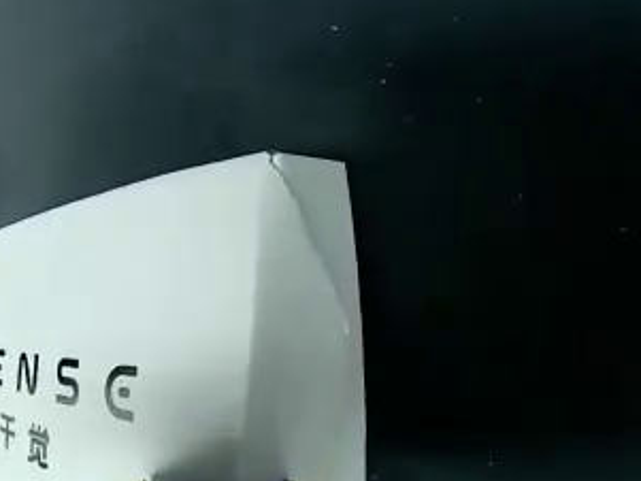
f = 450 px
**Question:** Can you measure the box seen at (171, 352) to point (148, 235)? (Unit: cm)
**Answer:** About 3.4 cm

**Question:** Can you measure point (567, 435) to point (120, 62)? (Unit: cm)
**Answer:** About 21.9 cm

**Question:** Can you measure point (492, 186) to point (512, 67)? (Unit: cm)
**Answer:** About 3.6 cm

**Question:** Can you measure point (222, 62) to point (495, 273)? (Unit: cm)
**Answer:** About 11.5 cm

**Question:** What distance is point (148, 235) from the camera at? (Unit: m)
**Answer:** About 0.117 m

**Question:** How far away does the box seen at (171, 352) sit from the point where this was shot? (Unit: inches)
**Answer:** About 4.1 in

